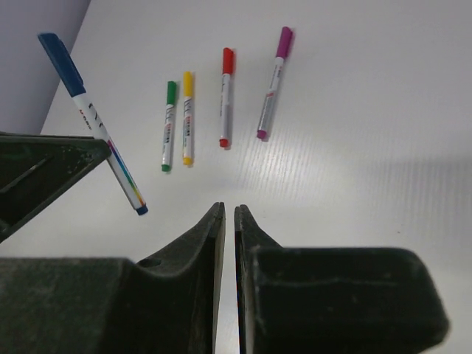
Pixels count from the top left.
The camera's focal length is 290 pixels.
Given the pen at (54, 48) and the stubby blue plastic cap at (141, 210), the closer one to the gripper is the stubby blue plastic cap.
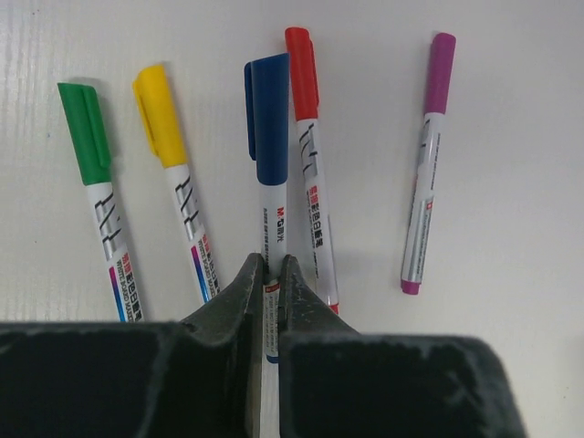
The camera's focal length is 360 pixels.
Given the pen at (443, 45) and the blue cap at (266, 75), the closer one to the gripper is the blue cap.
